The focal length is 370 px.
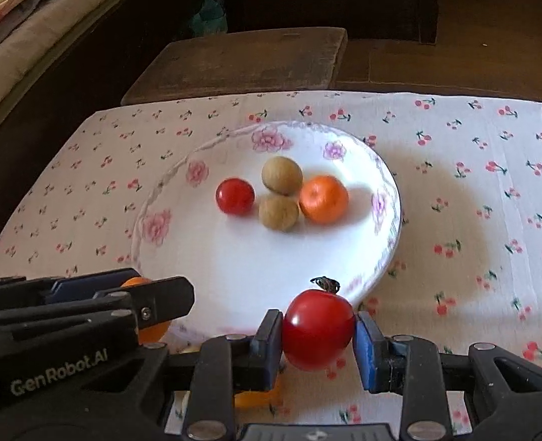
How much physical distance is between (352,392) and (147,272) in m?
0.152

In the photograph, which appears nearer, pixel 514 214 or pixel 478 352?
pixel 478 352

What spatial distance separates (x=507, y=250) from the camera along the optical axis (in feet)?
0.710

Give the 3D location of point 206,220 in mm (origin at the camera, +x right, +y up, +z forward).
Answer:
(-50, 0, 286)

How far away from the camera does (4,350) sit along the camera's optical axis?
0.225 ft

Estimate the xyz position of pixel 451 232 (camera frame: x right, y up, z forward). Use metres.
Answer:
(0.124, -0.008, 0.238)

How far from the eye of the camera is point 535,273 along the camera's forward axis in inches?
7.87

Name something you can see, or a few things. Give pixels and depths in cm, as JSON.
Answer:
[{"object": "white floral plate", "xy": [192, 266], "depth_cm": 26.3}, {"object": "small orange", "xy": [324, 198], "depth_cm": 24.7}, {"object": "dark wooden stool", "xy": [242, 60], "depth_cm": 44.2}, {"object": "cloth", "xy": [514, 205], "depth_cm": 23.5}, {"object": "red tomato", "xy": [319, 330], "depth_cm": 13.0}]

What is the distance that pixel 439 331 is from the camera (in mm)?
200

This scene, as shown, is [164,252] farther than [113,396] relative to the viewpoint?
Yes

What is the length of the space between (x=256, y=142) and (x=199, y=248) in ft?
0.326

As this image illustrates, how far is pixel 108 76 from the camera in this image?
0.553m

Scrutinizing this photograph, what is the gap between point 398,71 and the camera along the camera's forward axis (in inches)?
30.67

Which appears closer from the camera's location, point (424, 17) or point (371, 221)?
point (371, 221)

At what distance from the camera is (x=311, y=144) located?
292 millimetres

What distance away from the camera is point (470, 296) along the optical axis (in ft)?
0.677

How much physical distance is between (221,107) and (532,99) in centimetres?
70.2

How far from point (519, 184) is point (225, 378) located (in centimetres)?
27.0
